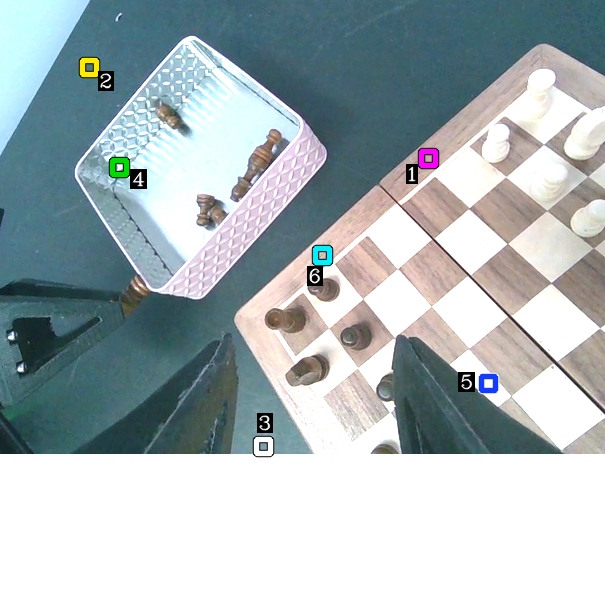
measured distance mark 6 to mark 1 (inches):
3.8
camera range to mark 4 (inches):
15.4
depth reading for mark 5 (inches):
8.3
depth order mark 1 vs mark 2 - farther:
mark 2
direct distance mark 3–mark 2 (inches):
19.0
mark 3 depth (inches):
10.7
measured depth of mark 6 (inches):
10.6
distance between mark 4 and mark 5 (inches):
14.6
